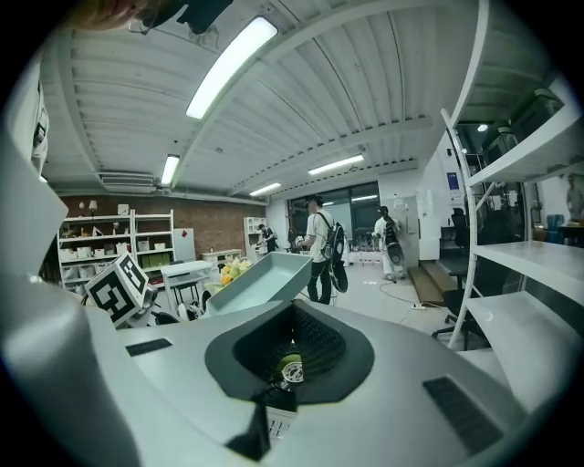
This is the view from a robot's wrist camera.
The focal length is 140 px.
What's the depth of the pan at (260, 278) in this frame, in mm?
Roughly 329 mm from the viewpoint.
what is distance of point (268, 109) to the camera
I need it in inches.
About 59.1 in from the camera.
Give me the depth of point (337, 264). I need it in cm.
The depth is 167.3 cm.
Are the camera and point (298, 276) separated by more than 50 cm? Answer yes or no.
no
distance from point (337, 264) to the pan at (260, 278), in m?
About 1.517 m apart.
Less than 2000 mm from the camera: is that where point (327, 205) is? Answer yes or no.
no
